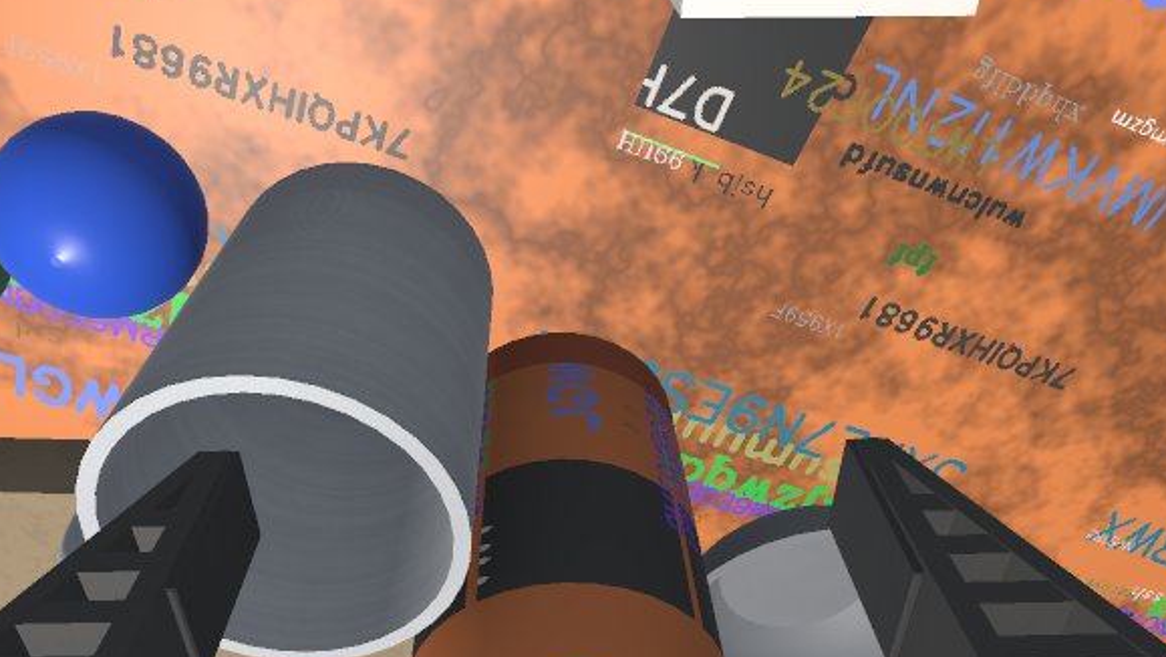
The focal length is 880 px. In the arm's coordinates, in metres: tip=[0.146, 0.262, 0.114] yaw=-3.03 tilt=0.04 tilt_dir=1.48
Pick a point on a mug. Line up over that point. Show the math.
Mug: at (347, 335)
Where the gripper would land: (541, 220)
Gap right in the image ≈ -0.032 m
Gap up in the image ≈ 0.012 m (measured in the arm's xy plane; from this camera angle, the point appears below the landing spot)
Image right, in the arm's axes = (cos(yaw), sin(yaw)) = (cos(-3.03), sin(-3.03)) = (-0.994, -0.111)
Image up, in the arm's axes = (-sin(yaw), cos(yaw)) = (0.111, -0.994)
Move = gap right × image right + gap up × image up = -0.032 × (-0.994, -0.111) + 0.012 × (0.111, -0.994) = (0.033, -0.008) m
Target = tip + move = (0.146, 0.262) + (0.033, -0.008) = (0.179, 0.254) m
Length of the move = √(0.033² + (-0.008)²) = 0.034 m
Already lined up (within 0.02 m)? 0.034 ≥ 0.02, so no
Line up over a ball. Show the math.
Ball: at (95, 214)
Where the gripper would land: (541, 220)
Gap right in the image ≈ -0.085 m
Gap up in the image ≈ 0.019 m
Image right, in the arm's axes = (cos(yaw), sin(yaw)) = (cos(-3.03), sin(-3.03)) = (-0.994, -0.111)
Image up, in the arm's axes = (-sin(yaw), cos(yaw)) = (0.111, -0.994)
Move = gap right × image right + gap up × image up = -0.085 × (-0.994, -0.111) + 0.019 × (0.111, -0.994) = (0.087, -0.009) m
Target = tip + move = (0.146, 0.262) + (0.087, -0.009) = (0.233, 0.253) m
Length of the move = √(0.087² + (-0.009)²) = 0.087 m
Already lined up (within 0.02 m)? 0.087 ≥ 0.02, so no
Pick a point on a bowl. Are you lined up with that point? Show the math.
Bowl: at (798, 633)
Where the gripper would land: (541, 220)
Gap right in the image ≈ 0.083 m
Gap up in the image ≈ -0.145 m
Image right, in the arm's axes = (cos(yaw), sin(yaw)) = (cos(-3.03), sin(-3.03)) = (-0.994, -0.111)
Image up, in the arm's axes = (-sin(yaw), cos(yaw)) = (0.111, -0.994)
Move = gap right × image right + gap up × image up = 0.083 × (-0.994, -0.111) + (-0.145) × (0.111, -0.994) = (-0.099, 0.135) m
Target = tip + move = (0.146, 0.262) + (-0.099, 0.135) = (0.047, 0.397) m
Length of the move = √((-0.099)² + 0.135²) = 0.167 m
Lined up (within 0.02 m)? 0.167 ≥ 0.02, so no
